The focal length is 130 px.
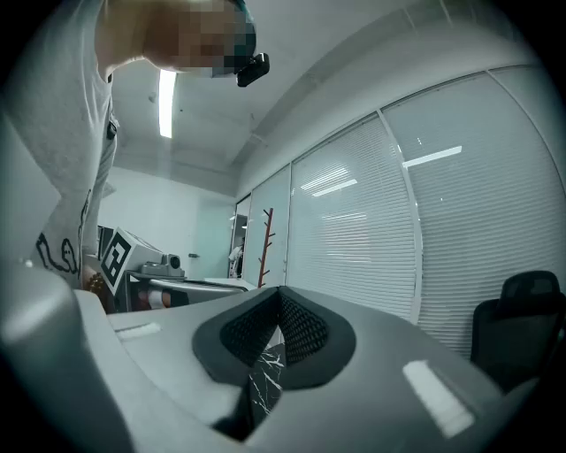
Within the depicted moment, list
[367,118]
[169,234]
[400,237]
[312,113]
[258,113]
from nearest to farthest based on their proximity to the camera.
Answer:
[400,237], [367,118], [312,113], [258,113], [169,234]

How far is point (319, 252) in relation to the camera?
3.993ft

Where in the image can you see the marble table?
[263, 380]

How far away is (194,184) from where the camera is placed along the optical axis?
10.307 ft

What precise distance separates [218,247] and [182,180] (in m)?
2.04

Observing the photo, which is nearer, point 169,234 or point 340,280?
point 340,280

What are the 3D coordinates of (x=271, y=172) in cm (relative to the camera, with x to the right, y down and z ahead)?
(-19.3, -89.2, 221.5)

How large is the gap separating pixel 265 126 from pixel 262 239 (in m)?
2.40

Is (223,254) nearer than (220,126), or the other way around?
(220,126)

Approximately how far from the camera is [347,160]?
3.719 ft

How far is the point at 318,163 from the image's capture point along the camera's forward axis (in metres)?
1.43

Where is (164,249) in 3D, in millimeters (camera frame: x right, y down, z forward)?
(-2855, 592, 2581)

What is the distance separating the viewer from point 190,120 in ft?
7.03

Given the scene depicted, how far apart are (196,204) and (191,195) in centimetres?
30.1

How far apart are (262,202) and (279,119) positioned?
5.855 feet

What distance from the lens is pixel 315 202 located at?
1.38 m

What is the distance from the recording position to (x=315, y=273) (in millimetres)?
1204

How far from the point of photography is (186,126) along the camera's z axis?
226.8 cm
